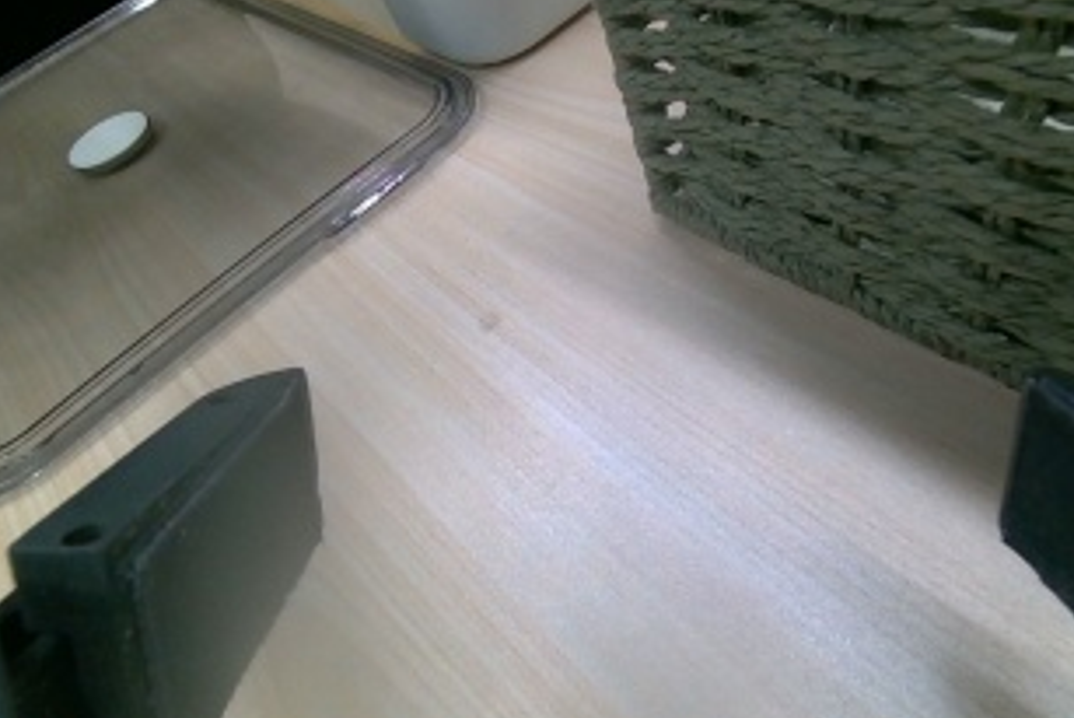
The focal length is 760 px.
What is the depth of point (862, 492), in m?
0.140
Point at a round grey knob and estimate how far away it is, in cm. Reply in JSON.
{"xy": [110, 141], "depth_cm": 31.4}
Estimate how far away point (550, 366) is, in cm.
18.0
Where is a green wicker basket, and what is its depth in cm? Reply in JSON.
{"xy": [970, 124], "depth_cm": 11.3}
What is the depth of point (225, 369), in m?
0.214
